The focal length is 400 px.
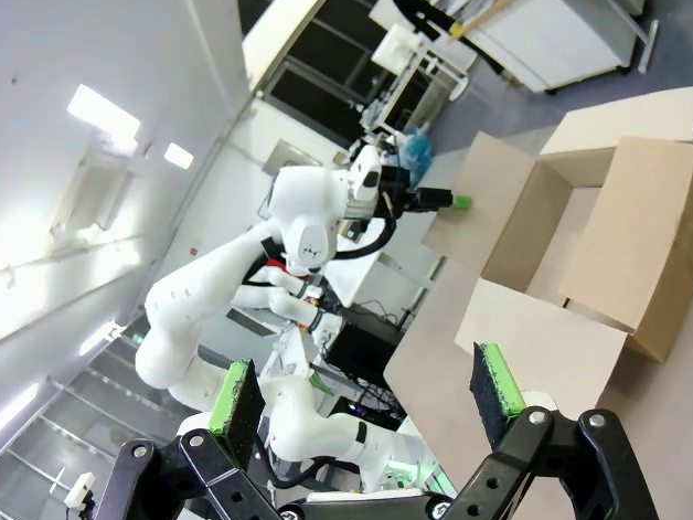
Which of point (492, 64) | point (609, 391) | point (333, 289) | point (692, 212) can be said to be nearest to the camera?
point (692, 212)

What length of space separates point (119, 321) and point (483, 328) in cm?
477.3

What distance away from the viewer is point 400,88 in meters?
4.29

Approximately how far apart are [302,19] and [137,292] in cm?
409.6

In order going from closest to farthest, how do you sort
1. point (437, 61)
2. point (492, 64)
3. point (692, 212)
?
point (692, 212) → point (492, 64) → point (437, 61)

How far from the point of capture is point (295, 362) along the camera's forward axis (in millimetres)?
2076

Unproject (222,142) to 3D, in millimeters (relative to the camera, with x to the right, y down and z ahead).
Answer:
(-1616, -1529, 4942)

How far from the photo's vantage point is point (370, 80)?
16.731 ft

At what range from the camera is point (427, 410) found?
0.79m

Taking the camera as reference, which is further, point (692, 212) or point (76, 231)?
point (76, 231)

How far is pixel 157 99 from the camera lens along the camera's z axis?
290.0 cm

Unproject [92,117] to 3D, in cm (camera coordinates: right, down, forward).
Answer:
(-169.7, -96.1, 220.4)

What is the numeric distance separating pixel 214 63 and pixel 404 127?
2.40m

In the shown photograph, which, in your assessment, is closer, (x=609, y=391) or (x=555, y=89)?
(x=609, y=391)

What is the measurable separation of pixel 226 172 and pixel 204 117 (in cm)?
106.2

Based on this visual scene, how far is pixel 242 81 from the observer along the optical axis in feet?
14.58

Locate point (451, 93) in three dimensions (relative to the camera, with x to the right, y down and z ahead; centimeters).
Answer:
(130.9, -208.3, 462.4)

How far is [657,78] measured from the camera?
1.54 meters

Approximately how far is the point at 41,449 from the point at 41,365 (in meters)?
0.77

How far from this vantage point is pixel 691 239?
34.8cm

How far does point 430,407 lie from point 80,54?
2479mm

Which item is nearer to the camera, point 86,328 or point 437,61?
point 86,328

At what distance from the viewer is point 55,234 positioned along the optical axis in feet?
7.82
